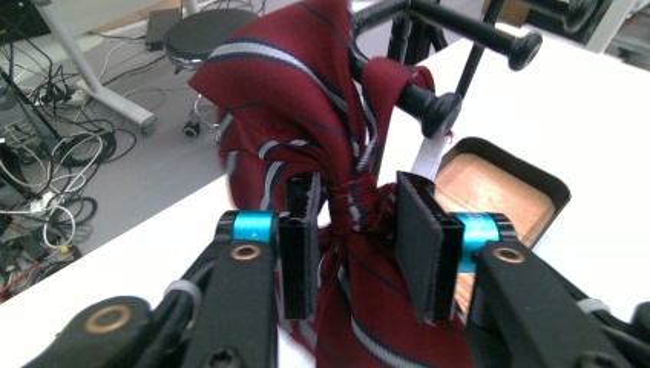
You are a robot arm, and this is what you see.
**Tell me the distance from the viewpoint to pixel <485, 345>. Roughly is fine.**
7 cm

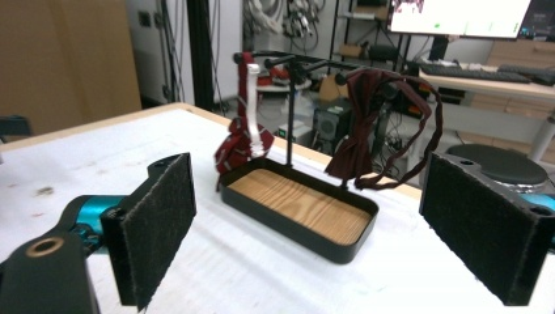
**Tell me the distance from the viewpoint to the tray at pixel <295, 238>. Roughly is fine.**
33 cm

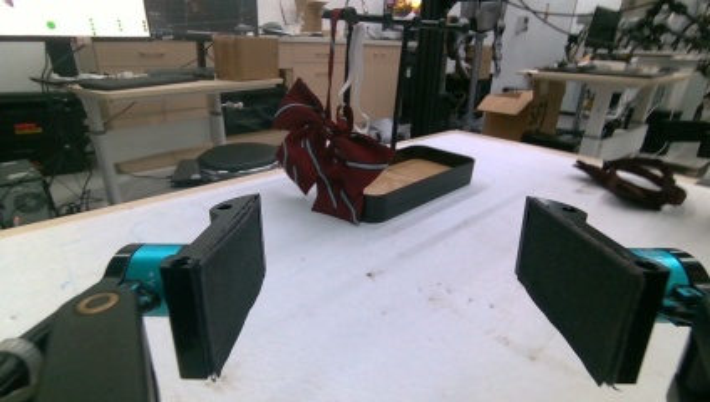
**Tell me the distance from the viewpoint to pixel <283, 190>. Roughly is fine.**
43 cm

